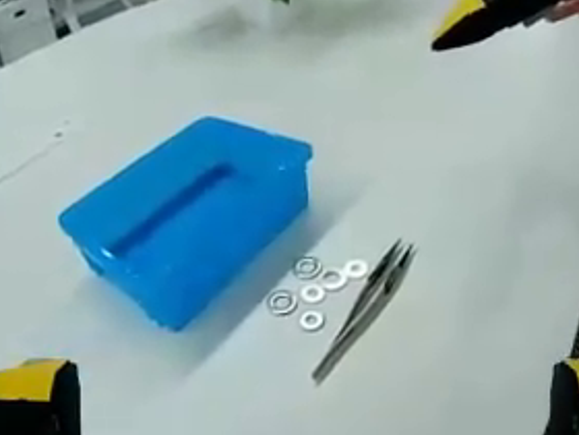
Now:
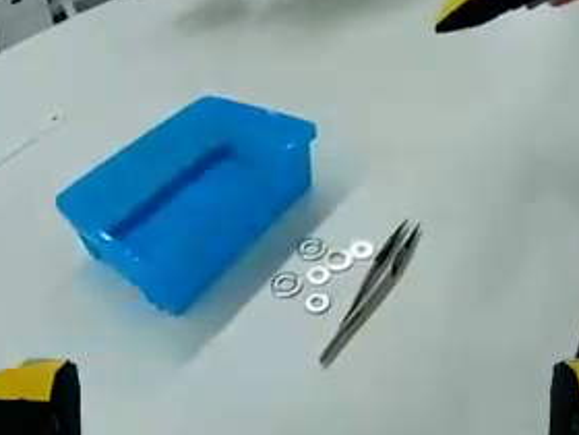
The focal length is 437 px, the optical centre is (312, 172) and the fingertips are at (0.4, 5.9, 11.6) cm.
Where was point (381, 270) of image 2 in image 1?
[374, 289]
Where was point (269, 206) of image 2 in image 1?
[267, 225]
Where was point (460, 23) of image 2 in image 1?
[456, 41]
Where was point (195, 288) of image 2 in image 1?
[194, 305]
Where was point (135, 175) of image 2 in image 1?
[136, 193]
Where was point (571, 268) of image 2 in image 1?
[562, 285]
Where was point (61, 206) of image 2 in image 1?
[63, 223]
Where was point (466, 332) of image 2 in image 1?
[458, 350]
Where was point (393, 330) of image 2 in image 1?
[387, 347]
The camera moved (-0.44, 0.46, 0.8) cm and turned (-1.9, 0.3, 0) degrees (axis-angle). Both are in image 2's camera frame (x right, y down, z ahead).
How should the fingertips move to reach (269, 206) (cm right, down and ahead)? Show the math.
In image 1: (267, 225)
Lens distortion: small
Corrected for the turn = (267, 225) rotated by (1.9, -0.3, 0) degrees = (265, 210)
Shift in x = 265 - 269 = -4 px, too small to triangulate
Depth ≈ 30.4 cm
Right of the camera = (x - centre x) · depth / focal length = (269 - 312) · 30.4 / 437 = -3.0 cm
Down from the camera = (y - centre y) · depth / focal length = (206 - 172) · 30.4 / 437 = 2.4 cm
Offset = (right, down, depth) - fingertips = (-3.0, 2.4, 30.4) - (0.4, 5.9, 11.6) = (-3.4, -3.5, 18.8) cm
Between the fingers? no
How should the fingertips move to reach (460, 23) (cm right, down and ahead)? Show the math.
In image 1: (456, 41)
Lens distortion: too large to triangulate
Depth ≈ 27.4 cm
Right of the camera ≈ 10.1 cm
Down from the camera ≈ -10.1 cm
Offset = (right, down, depth) - fingertips = (10.1, -10.1, 27.4) - (0.4, 5.9, 11.6) = (9.7, -16.0, 15.8) cm
Between the fingers? no
